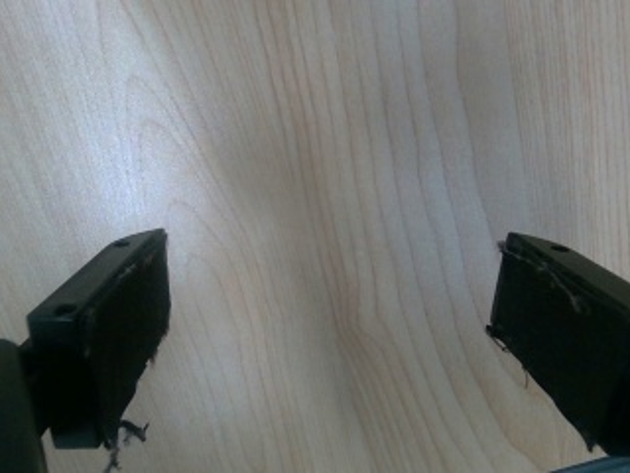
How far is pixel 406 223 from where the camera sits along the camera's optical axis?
0.545 feet

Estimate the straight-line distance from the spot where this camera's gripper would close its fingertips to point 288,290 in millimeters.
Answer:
57

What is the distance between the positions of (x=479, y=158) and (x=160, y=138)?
4.59 inches

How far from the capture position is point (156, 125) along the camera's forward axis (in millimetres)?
145

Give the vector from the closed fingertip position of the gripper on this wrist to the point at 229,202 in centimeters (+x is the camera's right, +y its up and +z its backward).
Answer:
(-3.3, 2.1, -4.2)

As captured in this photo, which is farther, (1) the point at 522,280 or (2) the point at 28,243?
(2) the point at 28,243

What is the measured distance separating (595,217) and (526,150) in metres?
0.041

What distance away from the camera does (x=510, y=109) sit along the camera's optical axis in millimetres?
160

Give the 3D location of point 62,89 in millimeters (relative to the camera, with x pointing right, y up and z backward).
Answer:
(-85, 49, -138)

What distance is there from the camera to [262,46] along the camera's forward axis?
144mm

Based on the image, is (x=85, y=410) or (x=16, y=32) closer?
(x=85, y=410)

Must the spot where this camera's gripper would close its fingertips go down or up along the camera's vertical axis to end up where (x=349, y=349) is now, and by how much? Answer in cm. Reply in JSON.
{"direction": "down", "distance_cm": 3.8}

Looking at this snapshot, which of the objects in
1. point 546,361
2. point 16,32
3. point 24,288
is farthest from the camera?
point 24,288

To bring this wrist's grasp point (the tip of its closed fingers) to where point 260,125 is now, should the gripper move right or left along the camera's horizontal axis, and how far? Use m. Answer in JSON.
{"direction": "left", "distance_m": 0.021}

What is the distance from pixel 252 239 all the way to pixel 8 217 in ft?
0.288

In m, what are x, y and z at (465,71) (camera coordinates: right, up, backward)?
(0.053, 0.058, -0.155)

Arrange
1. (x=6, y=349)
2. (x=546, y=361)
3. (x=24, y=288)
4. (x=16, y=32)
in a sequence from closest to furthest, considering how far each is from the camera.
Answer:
(x=6, y=349) < (x=546, y=361) < (x=16, y=32) < (x=24, y=288)

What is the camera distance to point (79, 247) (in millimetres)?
151

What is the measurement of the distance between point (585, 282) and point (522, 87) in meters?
0.105

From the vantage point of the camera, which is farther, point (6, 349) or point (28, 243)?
point (28, 243)

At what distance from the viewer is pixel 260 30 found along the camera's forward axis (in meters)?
0.142

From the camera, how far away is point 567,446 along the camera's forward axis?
0.203 meters

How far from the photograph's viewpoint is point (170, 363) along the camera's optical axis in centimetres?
16.8

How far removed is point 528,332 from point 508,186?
90mm

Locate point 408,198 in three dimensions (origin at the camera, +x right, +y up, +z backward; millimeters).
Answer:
(35, 14, -164)

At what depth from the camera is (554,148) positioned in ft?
0.545

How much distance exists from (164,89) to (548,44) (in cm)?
13.6
